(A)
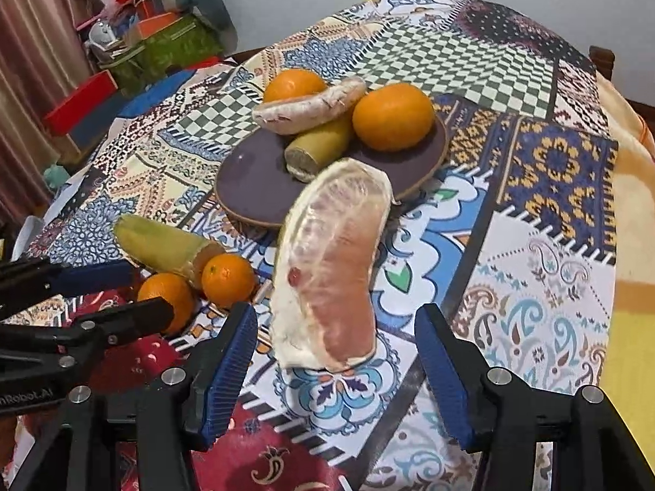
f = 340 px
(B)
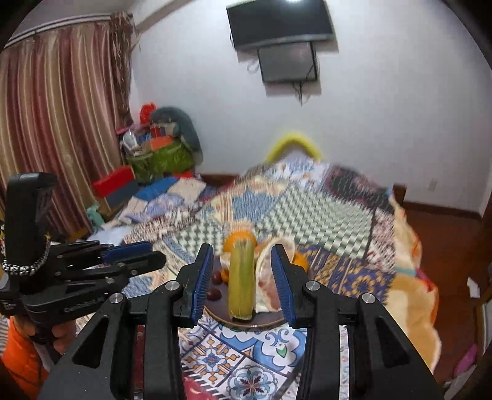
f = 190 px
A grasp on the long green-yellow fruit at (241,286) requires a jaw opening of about 0.035 m.
